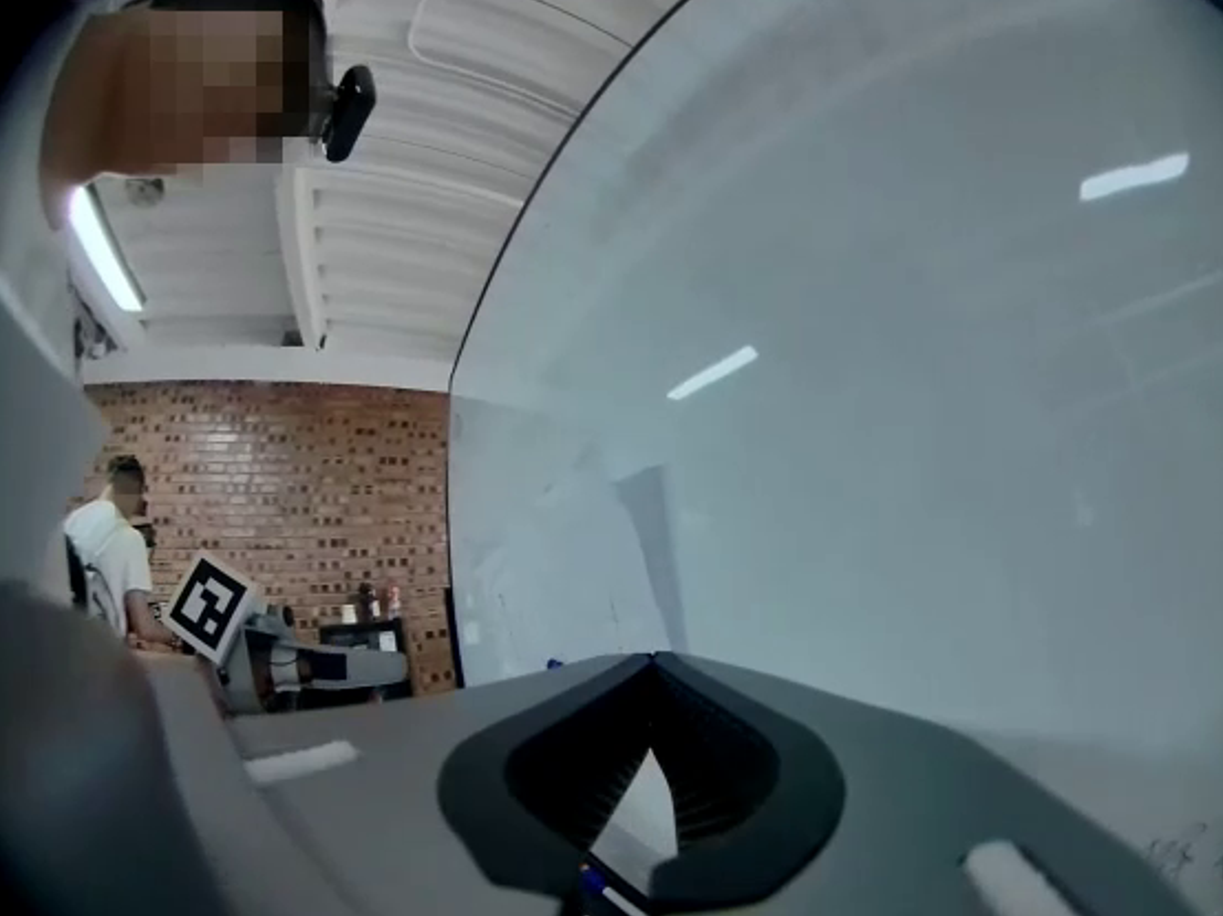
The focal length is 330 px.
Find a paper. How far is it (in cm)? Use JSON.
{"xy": [654, 533], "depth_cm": 18.3}
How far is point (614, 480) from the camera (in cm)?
21.2
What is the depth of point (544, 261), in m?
0.33
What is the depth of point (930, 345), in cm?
8.4
